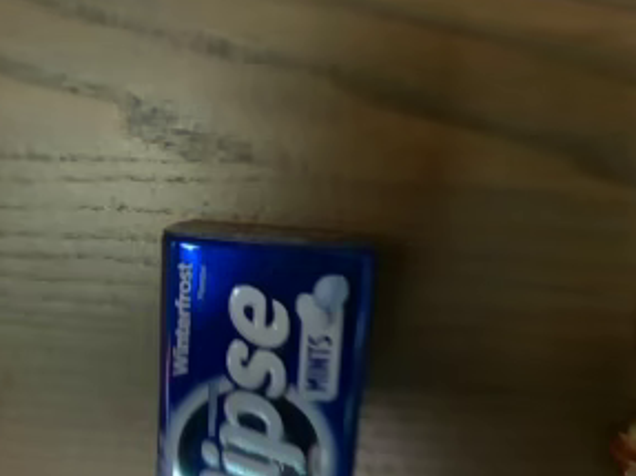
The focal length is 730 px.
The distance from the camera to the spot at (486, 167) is 15 cm.
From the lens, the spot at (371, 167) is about 15 cm away.
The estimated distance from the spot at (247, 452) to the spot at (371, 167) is 6 cm.
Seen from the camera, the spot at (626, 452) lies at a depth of 15 cm.
